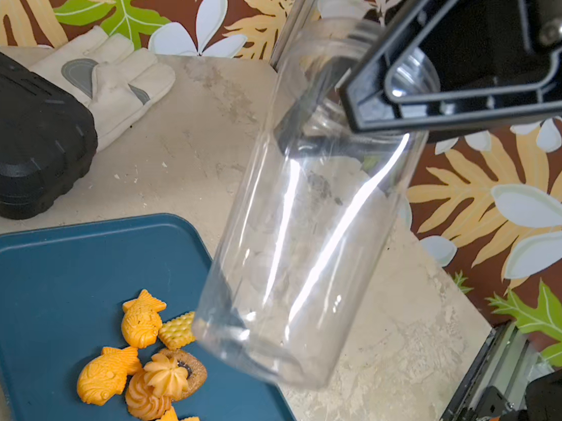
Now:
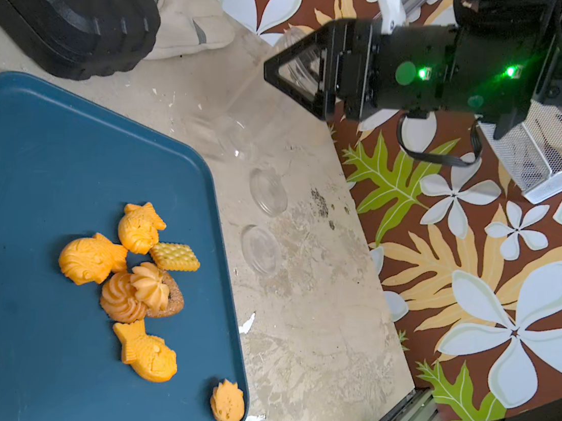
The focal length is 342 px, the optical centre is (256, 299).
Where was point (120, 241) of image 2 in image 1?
[127, 343]
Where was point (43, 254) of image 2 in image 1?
[63, 390]
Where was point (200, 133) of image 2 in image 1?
[172, 191]
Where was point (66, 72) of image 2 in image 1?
[31, 211]
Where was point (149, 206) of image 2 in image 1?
[144, 294]
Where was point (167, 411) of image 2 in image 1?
out of view
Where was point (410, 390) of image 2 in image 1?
[487, 332]
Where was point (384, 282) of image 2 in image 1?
[419, 231]
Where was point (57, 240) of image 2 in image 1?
[71, 371]
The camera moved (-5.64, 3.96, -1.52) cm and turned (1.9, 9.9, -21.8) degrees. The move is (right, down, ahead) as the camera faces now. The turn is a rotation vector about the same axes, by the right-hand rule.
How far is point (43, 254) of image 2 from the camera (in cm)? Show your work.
Same point in image 1: (63, 390)
Lens distortion: small, but non-square pixels can throw off triangulation
Estimated depth ≈ 26.5 cm
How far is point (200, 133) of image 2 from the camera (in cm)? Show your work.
Same point in image 1: (172, 191)
Lens distortion: small, but non-square pixels can throw off triangulation
Estimated depth ≈ 44.8 cm
